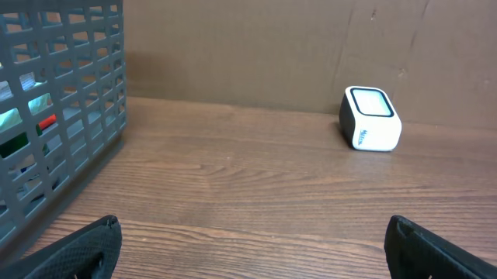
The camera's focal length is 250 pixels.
Question: Shift the hand to face the basket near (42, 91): how much over and up or down?
[a] left by 19.1 centimeters; up by 1.1 centimeters
[b] right by 19.1 centimeters; up by 1.1 centimeters
Answer: [a] left by 19.1 centimeters; up by 1.1 centimeters

Question: Give the along-axis distance from the fingertip plane to the basket.
[a] 15.6 centimeters
[b] 10.9 centimeters
Answer: [a] 15.6 centimeters

